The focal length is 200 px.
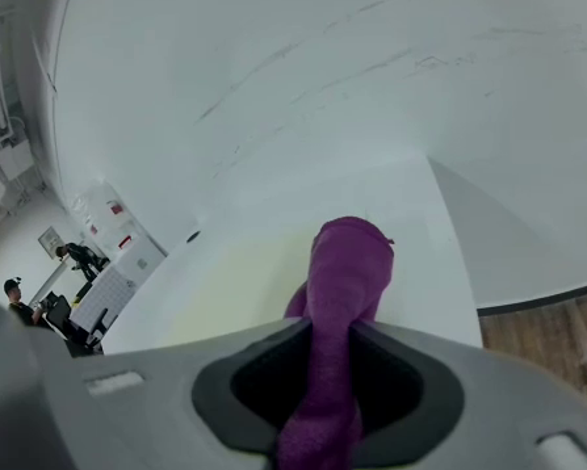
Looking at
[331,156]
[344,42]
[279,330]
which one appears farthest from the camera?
[331,156]

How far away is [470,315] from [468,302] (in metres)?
0.013

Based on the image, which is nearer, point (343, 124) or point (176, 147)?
point (343, 124)

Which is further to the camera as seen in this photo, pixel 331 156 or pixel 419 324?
pixel 331 156

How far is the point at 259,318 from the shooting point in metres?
0.268

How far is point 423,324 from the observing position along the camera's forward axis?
150 millimetres

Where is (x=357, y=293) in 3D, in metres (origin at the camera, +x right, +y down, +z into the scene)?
(0.034, 0.032, 0.103)

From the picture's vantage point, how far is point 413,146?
0.349 metres

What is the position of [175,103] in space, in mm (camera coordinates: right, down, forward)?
(-373, -390, 503)

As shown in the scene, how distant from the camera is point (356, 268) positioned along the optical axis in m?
0.108

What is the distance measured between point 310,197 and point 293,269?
0.216 m

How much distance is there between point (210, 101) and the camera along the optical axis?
0.461 meters

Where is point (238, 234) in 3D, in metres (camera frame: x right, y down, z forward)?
(-0.144, -0.001, 0.521)

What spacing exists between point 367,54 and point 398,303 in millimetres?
418

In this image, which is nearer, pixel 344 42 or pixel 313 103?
pixel 344 42

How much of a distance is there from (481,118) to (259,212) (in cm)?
57.5

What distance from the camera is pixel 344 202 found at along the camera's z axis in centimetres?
36.7

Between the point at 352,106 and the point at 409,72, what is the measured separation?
0.428ft

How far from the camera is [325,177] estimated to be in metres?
0.488

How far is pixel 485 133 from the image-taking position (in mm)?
258

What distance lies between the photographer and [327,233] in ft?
0.412

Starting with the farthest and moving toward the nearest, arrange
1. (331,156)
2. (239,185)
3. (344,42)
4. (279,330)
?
(239,185), (331,156), (344,42), (279,330)

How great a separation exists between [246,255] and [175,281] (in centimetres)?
27.0
